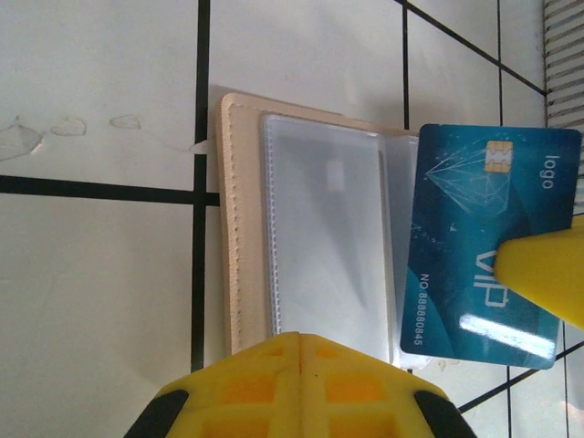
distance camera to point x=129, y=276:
9.2 cm
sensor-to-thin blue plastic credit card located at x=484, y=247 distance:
13.0 cm
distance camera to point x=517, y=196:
12.7 cm
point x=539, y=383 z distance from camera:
24.8 cm
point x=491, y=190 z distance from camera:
12.9 cm
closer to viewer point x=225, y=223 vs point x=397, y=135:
Point x=225, y=223
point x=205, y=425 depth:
5.7 cm
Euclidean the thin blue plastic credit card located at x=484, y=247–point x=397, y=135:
5.9 cm
